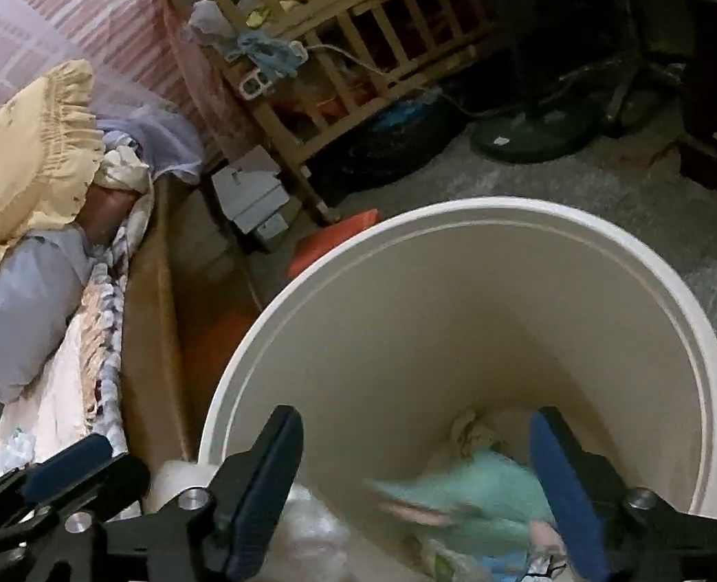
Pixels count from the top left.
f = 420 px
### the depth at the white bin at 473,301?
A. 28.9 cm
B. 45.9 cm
A. 28.9 cm

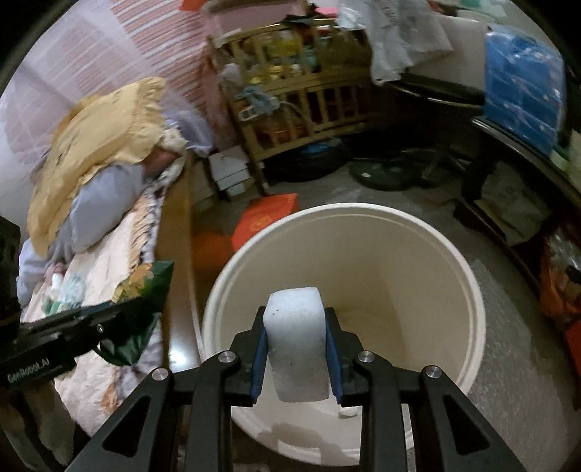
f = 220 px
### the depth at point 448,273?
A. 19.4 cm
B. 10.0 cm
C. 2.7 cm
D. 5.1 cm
A. 19.4 cm

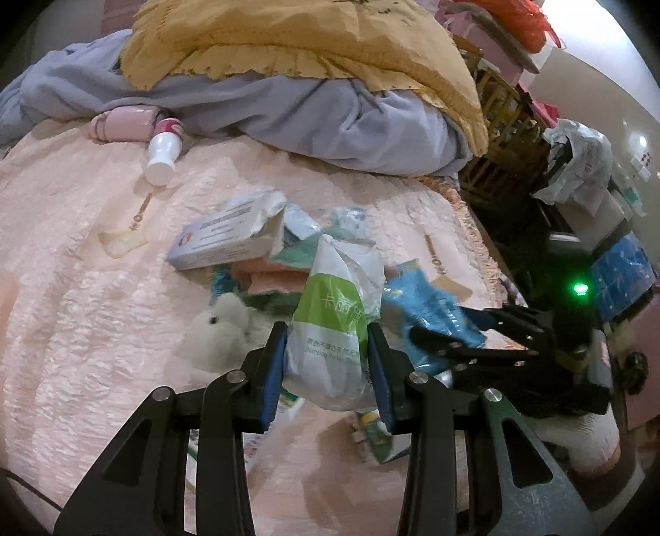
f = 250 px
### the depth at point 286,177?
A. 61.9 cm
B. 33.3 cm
B. 33.3 cm

